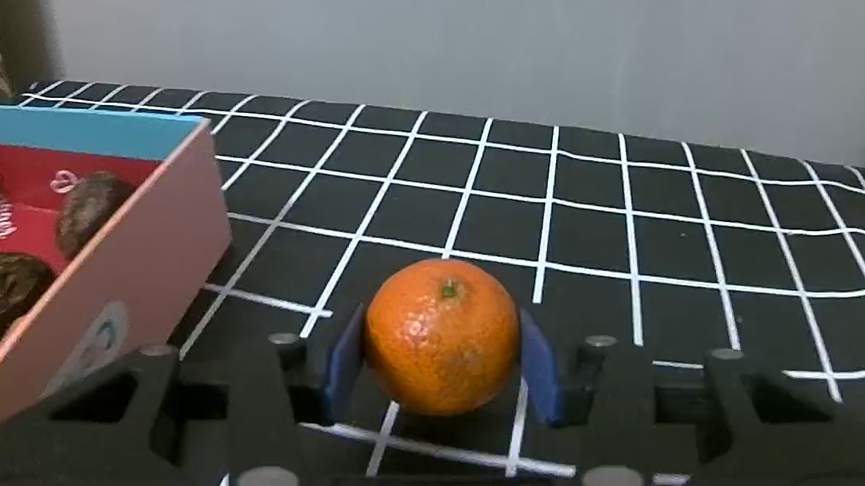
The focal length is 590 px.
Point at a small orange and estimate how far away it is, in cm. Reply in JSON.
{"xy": [440, 323], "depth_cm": 11.7}
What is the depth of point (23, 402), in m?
0.108
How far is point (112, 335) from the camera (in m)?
0.150
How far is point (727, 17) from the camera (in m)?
0.311
